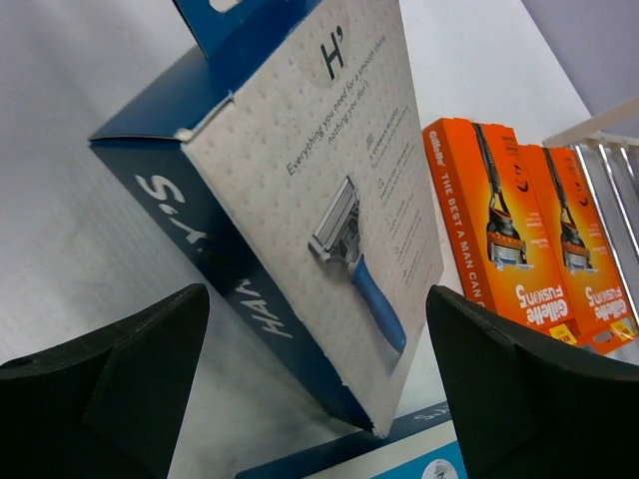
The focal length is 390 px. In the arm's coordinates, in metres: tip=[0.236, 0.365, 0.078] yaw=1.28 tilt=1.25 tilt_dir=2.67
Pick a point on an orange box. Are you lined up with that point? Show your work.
Orange box: pixel (504, 256)
Spot straight below the gripper: (245, 312)
Gap right in the picture ~ 0.196 m
Gap up in the picture ~ 0.053 m
Picture right, in the arm's axes = (cos(yaw), sin(yaw)) = (cos(1.28), sin(1.28)) = (0.287, 0.958)
Picture up, in the arm's axes = (-sin(yaw), cos(yaw)) = (-0.958, 0.287)
Move = gap right * picture right + gap up * picture up = 0.196 * (0.287, 0.958) + 0.053 * (-0.958, 0.287) = (0.005, 0.203) m
New position = tip + move = (0.236, 0.365) + (0.005, 0.203) = (0.241, 0.568) m
Length of the move = sqrt(0.005**2 + 0.203**2) = 0.203 m
Lined up (within 0.02 m)? 0.203 >= 0.02, so no
